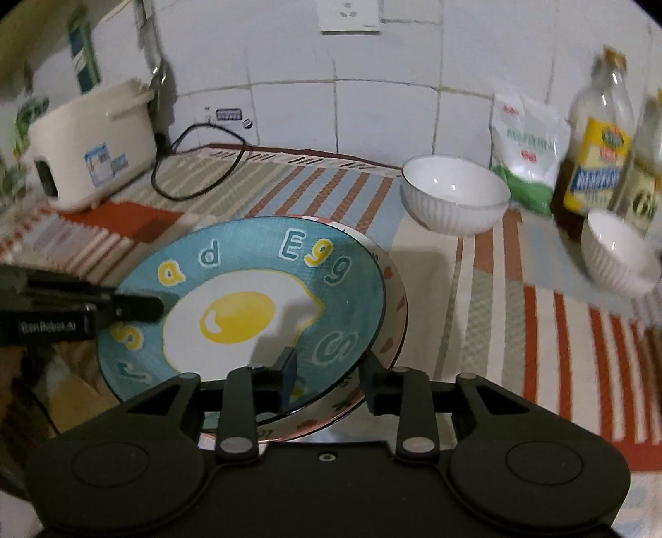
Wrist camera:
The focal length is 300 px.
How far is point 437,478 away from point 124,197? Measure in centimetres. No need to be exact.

59 centimetres

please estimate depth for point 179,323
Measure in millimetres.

200 millimetres

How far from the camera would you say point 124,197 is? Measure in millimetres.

448 millimetres

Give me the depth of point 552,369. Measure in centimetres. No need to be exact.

19 centimetres

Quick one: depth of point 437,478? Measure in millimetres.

48 millimetres

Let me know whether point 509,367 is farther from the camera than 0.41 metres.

No

